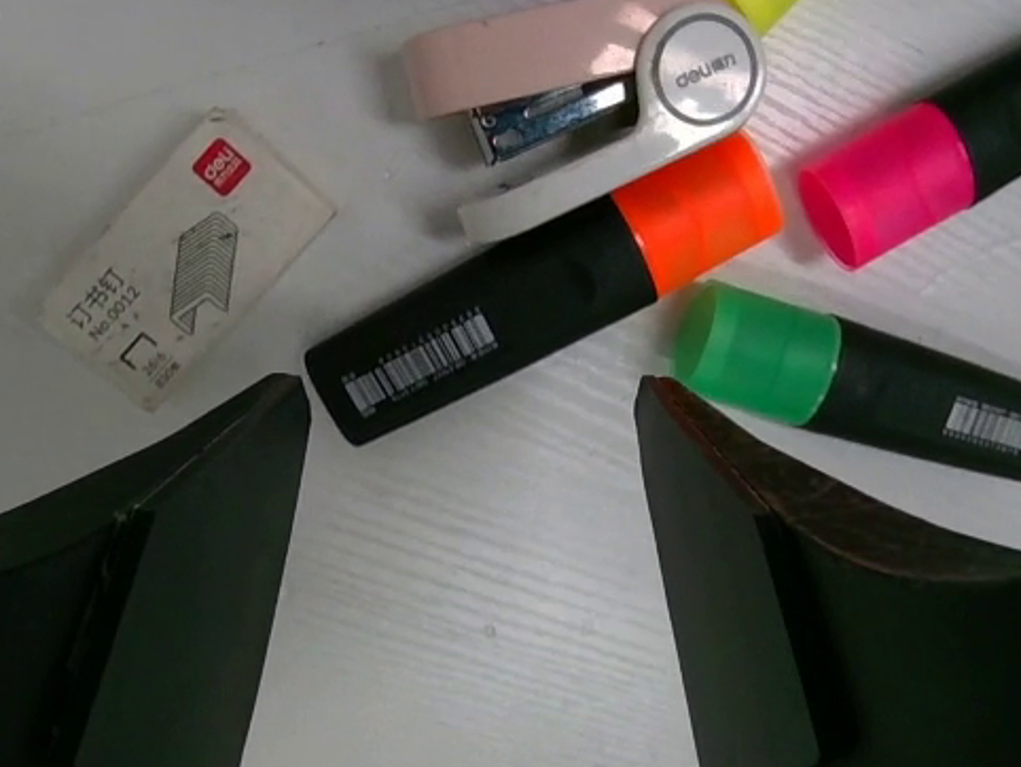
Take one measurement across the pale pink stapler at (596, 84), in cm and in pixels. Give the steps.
True span ≈ 5.6 cm
Endpoints: (474, 132), (748, 25)
Apparent span = √((748 - 474)² + (132 - 25)²) = 294 px
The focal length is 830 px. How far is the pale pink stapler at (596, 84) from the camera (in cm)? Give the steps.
Distance from the camera = focal length · true span / apparent span = 830 · 5.6 / 294 = 15.8 cm
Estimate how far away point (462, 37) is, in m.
0.151
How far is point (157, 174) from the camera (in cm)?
15.5
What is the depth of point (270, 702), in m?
0.193
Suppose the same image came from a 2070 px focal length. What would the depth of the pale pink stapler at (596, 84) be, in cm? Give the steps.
Distance from the camera = focal length · true span / apparent span = 2070 · 5.6 / 294 = 39.4 cm
